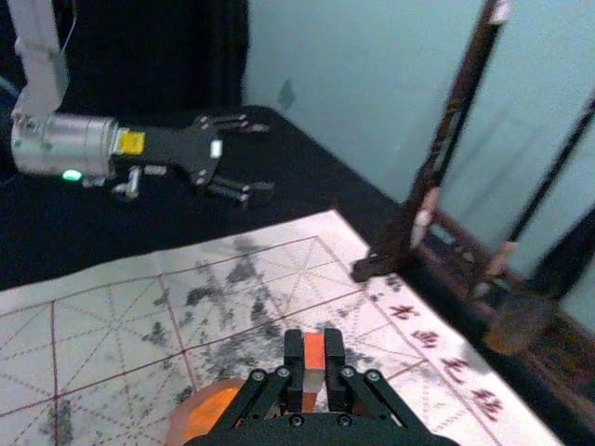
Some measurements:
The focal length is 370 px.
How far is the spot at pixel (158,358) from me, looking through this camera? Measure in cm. Approx. 31.3 centimeters.
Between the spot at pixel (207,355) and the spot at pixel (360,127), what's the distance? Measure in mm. Approx. 424 millimeters.
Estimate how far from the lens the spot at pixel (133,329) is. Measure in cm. Approx. 33.2 centimeters.
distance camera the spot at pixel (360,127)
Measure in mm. Approx. 592 millimeters.
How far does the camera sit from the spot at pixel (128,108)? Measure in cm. Approx. 90.4 centimeters.
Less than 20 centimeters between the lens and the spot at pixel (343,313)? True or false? False.
